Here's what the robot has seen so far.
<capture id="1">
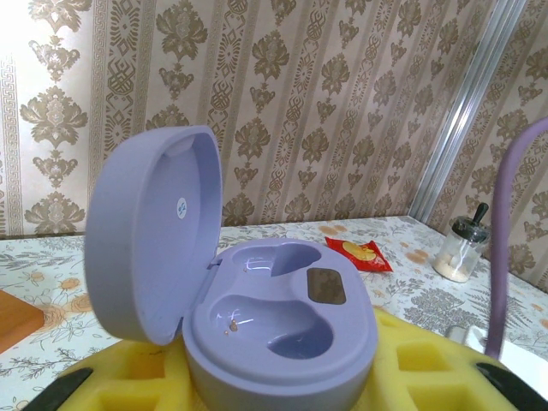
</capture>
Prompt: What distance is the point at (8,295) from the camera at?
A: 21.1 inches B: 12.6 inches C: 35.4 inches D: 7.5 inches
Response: B

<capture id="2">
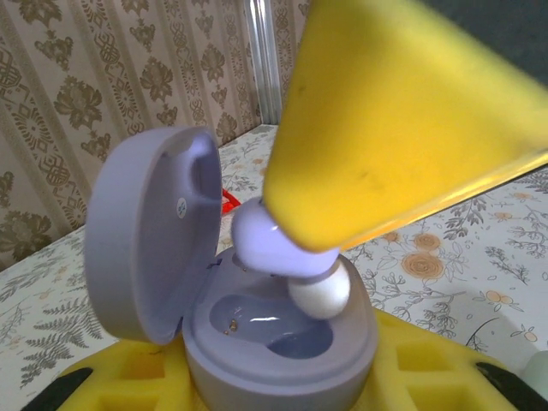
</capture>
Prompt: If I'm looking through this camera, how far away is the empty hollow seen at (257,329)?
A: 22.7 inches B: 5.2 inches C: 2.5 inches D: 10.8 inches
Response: C

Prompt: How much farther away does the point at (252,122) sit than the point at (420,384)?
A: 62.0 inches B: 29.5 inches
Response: B

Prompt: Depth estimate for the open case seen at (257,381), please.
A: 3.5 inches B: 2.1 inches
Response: B

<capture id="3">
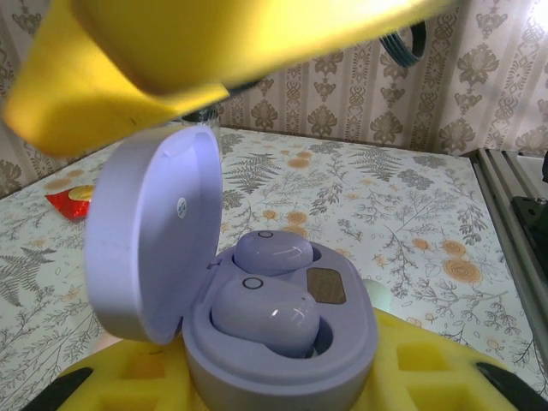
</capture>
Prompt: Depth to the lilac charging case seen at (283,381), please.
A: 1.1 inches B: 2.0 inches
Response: B

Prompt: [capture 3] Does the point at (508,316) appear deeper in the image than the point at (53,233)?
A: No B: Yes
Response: A

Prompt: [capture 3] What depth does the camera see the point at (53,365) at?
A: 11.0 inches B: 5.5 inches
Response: A

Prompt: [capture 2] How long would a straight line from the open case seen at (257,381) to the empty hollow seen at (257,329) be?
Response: 0.5 inches

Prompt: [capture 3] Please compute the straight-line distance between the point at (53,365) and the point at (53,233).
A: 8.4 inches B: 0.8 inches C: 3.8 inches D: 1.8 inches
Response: A

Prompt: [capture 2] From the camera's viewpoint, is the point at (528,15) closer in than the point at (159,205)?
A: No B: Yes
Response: B

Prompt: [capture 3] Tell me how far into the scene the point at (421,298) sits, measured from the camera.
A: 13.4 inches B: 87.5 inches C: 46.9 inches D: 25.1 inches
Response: A

